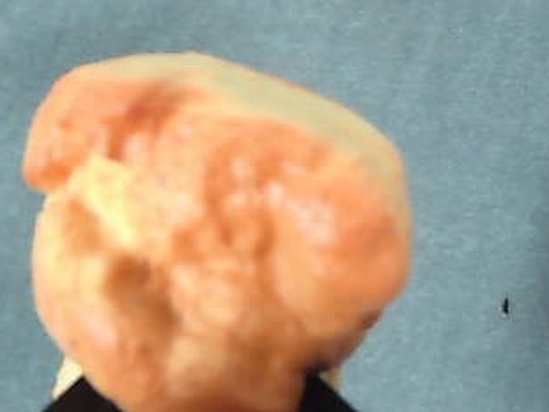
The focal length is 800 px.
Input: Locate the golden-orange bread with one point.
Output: x=215, y=241
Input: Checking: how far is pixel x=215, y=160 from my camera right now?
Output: Roughly 0.091 m from the viewpoint.
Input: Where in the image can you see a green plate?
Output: There isn't a green plate in this view.
